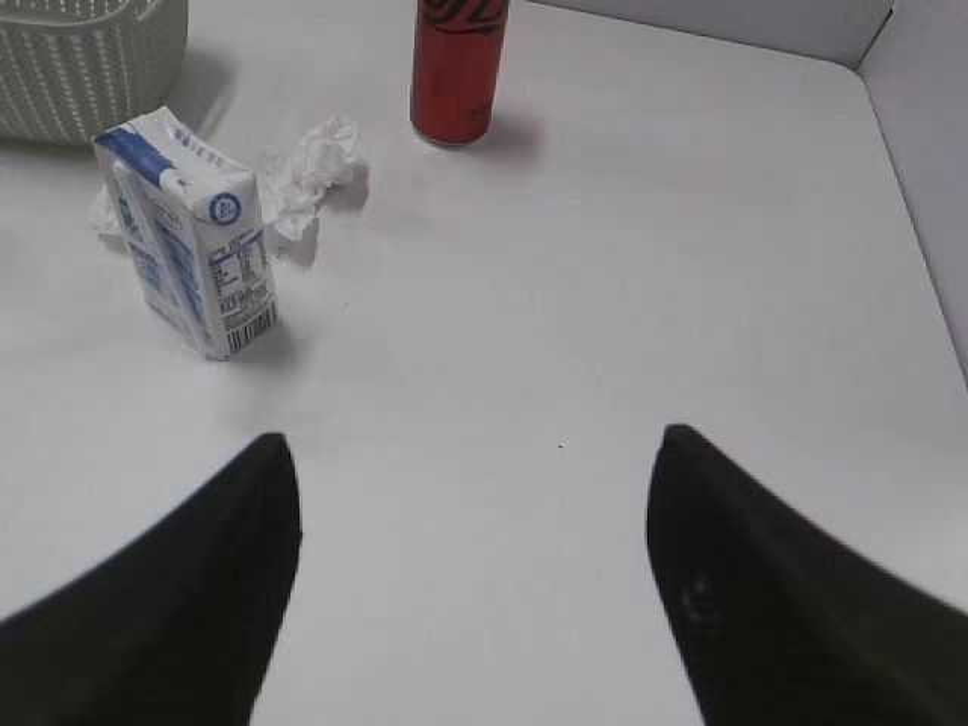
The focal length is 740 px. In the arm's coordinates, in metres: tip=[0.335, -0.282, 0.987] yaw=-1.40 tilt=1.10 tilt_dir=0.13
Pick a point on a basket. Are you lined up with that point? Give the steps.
Basket: at (85, 64)
Spot straight below the gripper: below the picture
Gap right in the picture: about -0.187 m
Gap up in the picture: about 0.295 m
Picture right, in the arm's axes = (cos(yaw), sin(yaw)) = (cos(-1.40), sin(-1.40)) = (0.170, -0.985)
Picture up, in the arm's axes = (-sin(yaw), cos(yaw)) = (0.985, 0.170)
Move = gap right * picture right + gap up * picture up = -0.187 * (0.170, -0.985) + 0.295 * (0.985, 0.170) = (0.259, 0.234) m
Target = tip + move = (0.335, -0.282) + (0.259, 0.234) = (0.594, -0.048) m
Length of the move = sqrt(0.259^2 + 0.234^2) = 0.349 m
Lined up (within 0.02 m)? 0.349 >= 0.02, so no
